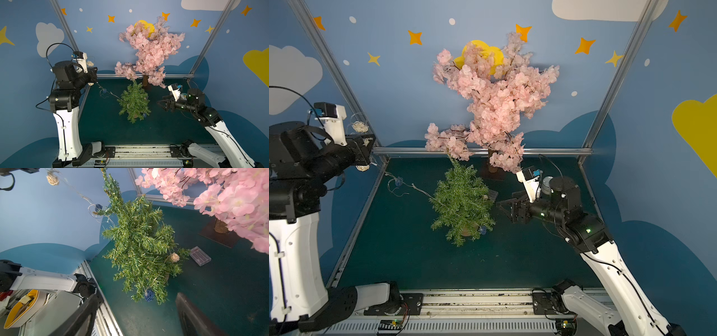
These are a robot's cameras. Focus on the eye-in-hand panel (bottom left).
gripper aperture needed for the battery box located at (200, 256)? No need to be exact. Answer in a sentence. The span of the battery box located at (200, 256) from edge to edge is 6 cm.
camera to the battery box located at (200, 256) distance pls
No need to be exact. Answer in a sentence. The estimated depth of the battery box located at (200, 256) from the camera is 43 cm.
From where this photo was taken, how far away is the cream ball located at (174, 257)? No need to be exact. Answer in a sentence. The cream ball located at (174, 257) is at a depth of 30 cm.
